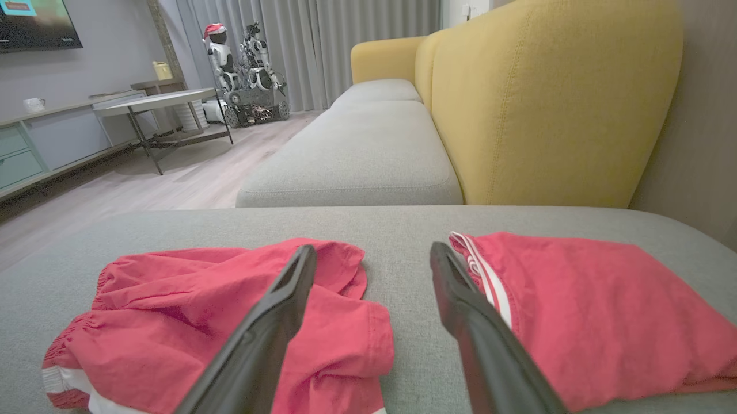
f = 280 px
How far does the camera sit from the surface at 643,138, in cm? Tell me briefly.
In camera coordinates, the surface at 643,138 has a depth of 47.6 centimetres.
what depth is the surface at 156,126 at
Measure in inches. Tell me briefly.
The camera sees the surface at 156,126 at a depth of 102.4 inches.
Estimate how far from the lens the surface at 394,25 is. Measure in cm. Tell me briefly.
In camera coordinates, the surface at 394,25 has a depth of 313.2 centimetres.
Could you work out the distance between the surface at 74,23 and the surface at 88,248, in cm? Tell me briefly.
The surface at 74,23 and the surface at 88,248 are 292.8 centimetres apart.
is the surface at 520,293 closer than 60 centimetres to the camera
Yes.
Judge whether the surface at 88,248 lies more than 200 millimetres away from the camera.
Yes.
